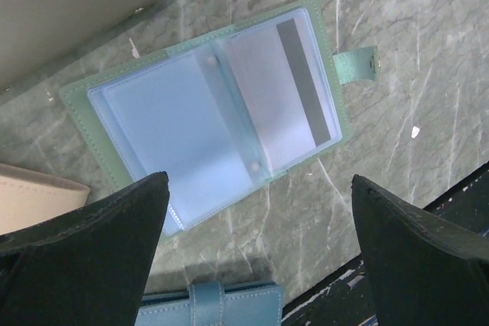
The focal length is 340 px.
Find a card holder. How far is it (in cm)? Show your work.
Pixel: (206, 114)
Opposite edges: (104, 170), (328, 45)
Span in pixels = √((328 - 104)² + (170 - 45)²) = 257 px
Physical span ≈ 15.9 cm
Distance from the camera = focal length × physical span / span in pixels = 340 × 15.9 / 257 = 21.0 cm
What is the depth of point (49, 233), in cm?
8.1
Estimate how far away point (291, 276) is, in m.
0.26
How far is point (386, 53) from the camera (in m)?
0.25
